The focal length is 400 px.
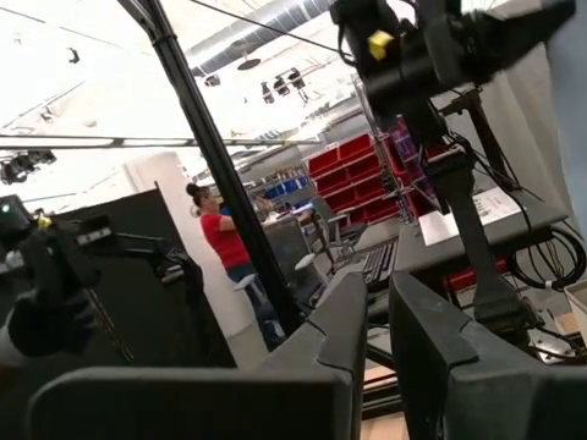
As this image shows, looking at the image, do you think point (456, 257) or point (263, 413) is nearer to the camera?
point (263, 413)

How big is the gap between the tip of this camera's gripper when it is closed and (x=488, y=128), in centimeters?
148.1

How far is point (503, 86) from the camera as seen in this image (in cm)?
199.7

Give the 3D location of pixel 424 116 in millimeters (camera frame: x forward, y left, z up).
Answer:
(590, -204, 160)

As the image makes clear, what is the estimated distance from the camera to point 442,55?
317 millimetres

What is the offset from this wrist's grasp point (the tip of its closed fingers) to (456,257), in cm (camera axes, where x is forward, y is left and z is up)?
(92.0, -42.2, -8.2)

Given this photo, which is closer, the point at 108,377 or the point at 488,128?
the point at 108,377

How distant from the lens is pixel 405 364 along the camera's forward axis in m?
0.086

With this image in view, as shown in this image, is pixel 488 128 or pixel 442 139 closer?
pixel 442 139

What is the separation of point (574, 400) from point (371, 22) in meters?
0.442

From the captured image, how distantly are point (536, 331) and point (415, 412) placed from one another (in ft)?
2.674

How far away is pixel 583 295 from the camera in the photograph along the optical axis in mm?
458

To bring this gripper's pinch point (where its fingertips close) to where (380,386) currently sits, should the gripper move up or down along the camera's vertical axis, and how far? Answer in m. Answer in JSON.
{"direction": "down", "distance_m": 0.343}

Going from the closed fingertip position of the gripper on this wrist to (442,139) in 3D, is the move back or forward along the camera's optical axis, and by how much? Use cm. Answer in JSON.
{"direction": "forward", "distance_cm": 54.4}

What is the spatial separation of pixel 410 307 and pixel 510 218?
112.8 centimetres

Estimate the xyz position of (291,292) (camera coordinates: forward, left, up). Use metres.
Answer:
(0.772, 0.001, -0.142)

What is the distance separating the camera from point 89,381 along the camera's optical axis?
37 mm

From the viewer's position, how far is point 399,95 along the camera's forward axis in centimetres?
41.7

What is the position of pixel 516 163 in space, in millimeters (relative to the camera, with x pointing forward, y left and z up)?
(2015, -1210, 309)

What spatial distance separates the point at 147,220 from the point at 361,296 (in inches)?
130.63

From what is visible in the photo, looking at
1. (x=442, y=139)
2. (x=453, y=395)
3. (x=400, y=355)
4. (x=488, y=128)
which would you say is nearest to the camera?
(x=453, y=395)

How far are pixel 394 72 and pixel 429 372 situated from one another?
15.51 inches

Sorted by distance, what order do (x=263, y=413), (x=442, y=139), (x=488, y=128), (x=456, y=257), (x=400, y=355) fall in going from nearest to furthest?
(x=263, y=413) < (x=400, y=355) < (x=442, y=139) < (x=456, y=257) < (x=488, y=128)

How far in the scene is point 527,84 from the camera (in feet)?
6.549

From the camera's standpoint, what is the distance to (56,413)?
3.7cm

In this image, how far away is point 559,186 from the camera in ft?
6.601

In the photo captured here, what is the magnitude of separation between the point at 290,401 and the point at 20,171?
5653 millimetres
